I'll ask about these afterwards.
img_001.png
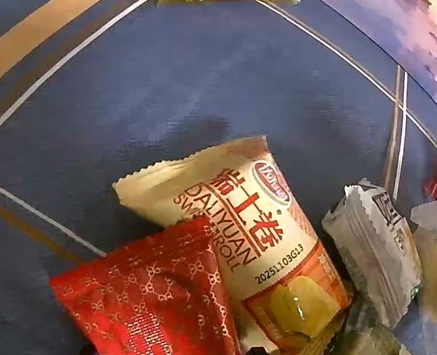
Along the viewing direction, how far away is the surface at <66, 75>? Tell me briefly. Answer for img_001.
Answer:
0.152 m from the camera.
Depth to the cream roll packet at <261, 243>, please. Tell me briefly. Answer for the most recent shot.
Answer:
Its depth is about 0.111 m.
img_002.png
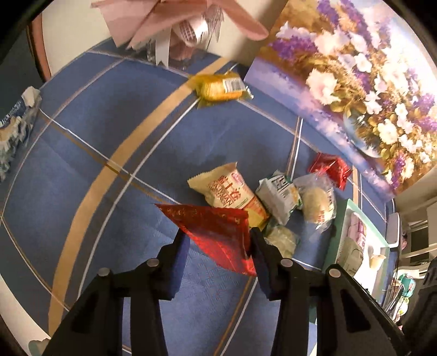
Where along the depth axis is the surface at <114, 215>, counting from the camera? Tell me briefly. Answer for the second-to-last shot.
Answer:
Maybe 0.131 m.
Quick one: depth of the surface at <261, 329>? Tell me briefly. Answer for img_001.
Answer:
I'd estimate 0.110 m.
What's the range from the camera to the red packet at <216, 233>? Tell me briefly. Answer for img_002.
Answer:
I'd say 0.089 m.
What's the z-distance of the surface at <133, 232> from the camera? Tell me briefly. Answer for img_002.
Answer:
Depth: 0.171 m.
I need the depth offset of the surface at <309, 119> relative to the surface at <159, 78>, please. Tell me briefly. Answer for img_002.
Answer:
It's 0.061 m farther away.
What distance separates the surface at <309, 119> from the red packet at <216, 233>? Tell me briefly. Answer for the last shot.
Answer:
The distance is about 0.359 m.
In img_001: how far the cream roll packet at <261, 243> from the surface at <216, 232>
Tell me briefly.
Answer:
Just about 0.015 m.
